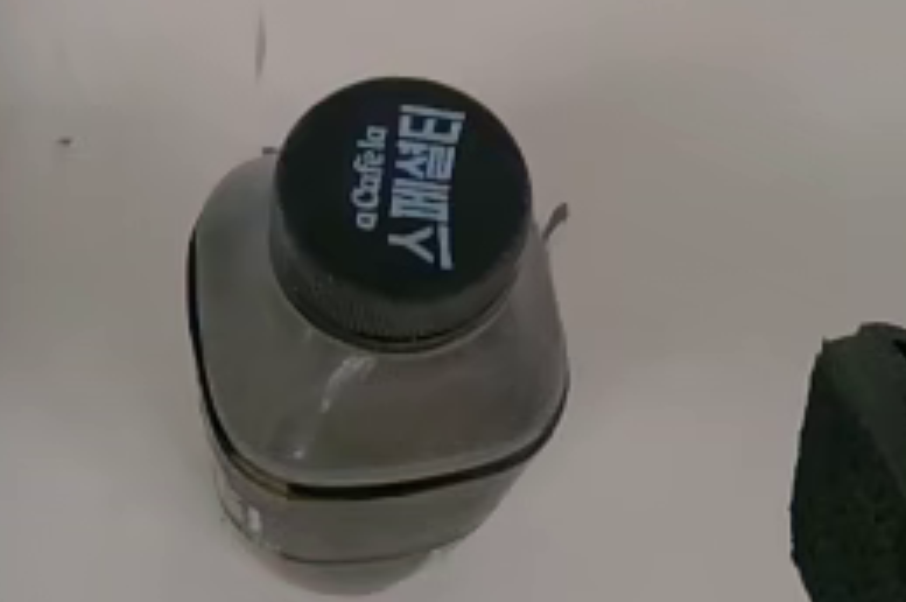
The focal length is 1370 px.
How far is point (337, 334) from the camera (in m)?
0.208
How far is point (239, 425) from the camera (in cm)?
22.7
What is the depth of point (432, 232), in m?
0.198
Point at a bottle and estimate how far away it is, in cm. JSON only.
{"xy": [376, 351], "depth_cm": 20.9}
